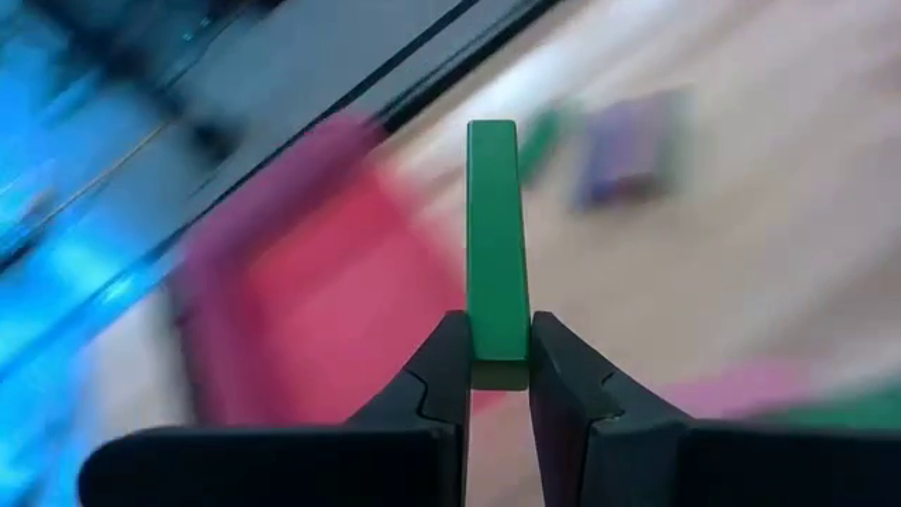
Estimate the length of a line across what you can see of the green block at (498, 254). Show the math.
Physical span ≈ 1.5 cm
Edges: (466, 256), (526, 253)
Span in the image = √((526 - 466)² + (256 - 253)²) = 60 px
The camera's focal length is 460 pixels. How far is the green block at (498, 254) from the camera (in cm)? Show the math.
Distance = focal length × physical span / span in the image = 460 × 1.5 / 60 = 11.5 cm
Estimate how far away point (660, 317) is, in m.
0.28
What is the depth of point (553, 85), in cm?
38.6
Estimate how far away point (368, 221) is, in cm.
40.0
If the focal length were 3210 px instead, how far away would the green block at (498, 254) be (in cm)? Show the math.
Distance = focal length × physical span / span in the image = 3210 × 1.5 / 60 = 80.2 cm
